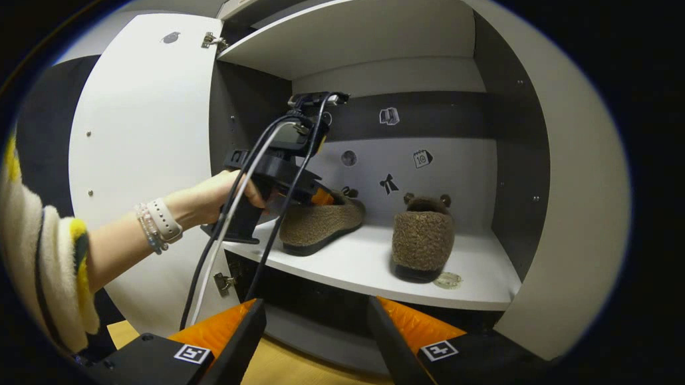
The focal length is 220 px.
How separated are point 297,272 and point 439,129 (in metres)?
0.411

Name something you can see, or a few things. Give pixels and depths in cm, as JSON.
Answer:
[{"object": "cabinet shelf", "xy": [366, 262], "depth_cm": 27.9}]

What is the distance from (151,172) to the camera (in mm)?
227

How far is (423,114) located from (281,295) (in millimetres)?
578

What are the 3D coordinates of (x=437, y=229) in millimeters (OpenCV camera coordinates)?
(104, 43, 211)

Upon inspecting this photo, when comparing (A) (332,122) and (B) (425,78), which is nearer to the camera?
(B) (425,78)

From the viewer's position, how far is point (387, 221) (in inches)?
18.49

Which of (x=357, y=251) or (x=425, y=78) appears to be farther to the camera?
(x=425, y=78)

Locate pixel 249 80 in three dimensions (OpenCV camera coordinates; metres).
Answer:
(-0.207, -0.310, 0.402)

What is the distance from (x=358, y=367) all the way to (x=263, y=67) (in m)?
0.735

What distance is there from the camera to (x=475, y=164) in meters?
0.381

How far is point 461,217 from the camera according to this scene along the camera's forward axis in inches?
16.21

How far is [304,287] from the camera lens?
1.589 feet

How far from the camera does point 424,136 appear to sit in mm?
421

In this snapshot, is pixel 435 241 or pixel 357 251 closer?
pixel 435 241

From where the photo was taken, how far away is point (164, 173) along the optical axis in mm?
248

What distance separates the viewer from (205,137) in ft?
1.037

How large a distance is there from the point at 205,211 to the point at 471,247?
1.320 ft
